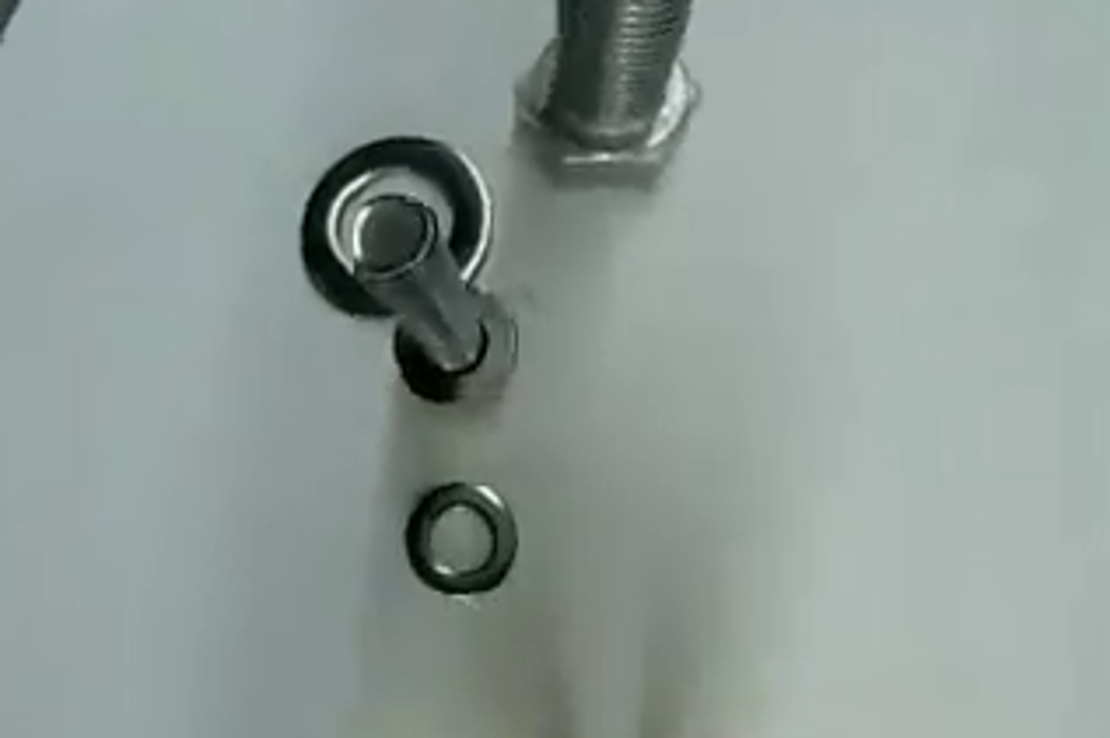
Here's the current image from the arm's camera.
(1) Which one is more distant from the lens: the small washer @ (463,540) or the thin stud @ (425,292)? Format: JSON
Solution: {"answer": "small washer"}
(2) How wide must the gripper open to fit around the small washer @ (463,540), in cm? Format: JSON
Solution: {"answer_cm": 1.9}
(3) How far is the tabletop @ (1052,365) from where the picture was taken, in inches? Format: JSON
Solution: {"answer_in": 5.2}
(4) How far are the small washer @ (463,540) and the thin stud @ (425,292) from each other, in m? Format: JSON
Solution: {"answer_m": 0.059}
